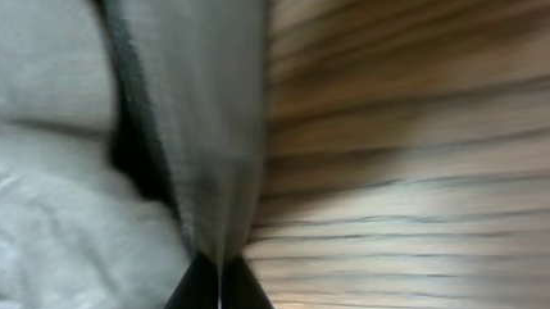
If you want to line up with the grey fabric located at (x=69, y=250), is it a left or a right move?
To center on the grey fabric located at (x=69, y=250), the arm must translate left.

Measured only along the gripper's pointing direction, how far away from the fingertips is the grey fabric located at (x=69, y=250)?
The forward offset of the grey fabric located at (x=69, y=250) from the gripper's fingertips along the gripper's axis is 1.9 centimetres.

